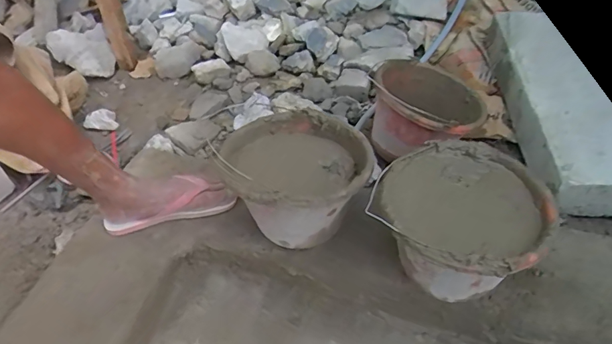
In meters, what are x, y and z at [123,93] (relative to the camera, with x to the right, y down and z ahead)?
(-0.504, -0.217, 1.219)

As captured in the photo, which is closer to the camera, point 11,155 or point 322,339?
point 322,339

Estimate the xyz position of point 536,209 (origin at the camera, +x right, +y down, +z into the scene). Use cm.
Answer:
(33.1, 5.4, 63.2)

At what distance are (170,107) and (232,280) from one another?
1.803ft

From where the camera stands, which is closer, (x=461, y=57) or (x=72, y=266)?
(x=72, y=266)

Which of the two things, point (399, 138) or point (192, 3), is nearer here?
point (399, 138)

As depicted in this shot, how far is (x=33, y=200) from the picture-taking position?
1.002m

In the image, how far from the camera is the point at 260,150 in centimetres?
76.7

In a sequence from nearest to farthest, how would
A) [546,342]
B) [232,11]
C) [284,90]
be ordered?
[546,342], [284,90], [232,11]

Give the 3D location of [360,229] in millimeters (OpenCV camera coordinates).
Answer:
(95, 100, 769)

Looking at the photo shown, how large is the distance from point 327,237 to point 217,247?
201mm

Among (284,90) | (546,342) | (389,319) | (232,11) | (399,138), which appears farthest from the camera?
(232,11)

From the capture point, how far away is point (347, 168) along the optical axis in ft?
2.455

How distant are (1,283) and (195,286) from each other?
0.363 metres

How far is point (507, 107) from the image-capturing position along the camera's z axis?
1023 millimetres

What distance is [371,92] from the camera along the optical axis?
45.00 inches

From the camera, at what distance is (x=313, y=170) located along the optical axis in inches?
29.49

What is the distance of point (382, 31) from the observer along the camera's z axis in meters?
1.328

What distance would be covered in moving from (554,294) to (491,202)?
19.0 centimetres

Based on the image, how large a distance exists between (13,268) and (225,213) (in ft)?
1.393

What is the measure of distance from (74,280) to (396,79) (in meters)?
0.776

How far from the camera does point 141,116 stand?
1.155 meters

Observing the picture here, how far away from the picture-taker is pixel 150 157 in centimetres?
96.2
